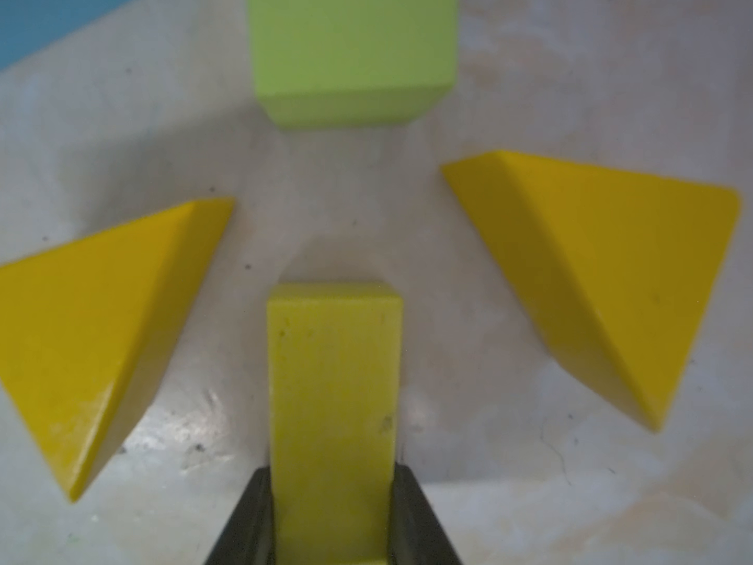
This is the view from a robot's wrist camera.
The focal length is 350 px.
To aim straight at the lime-yellow bar at (332, 376), how far up or down in the end effector's frame should the gripper travel in cm? Roughly is fine.

4 up

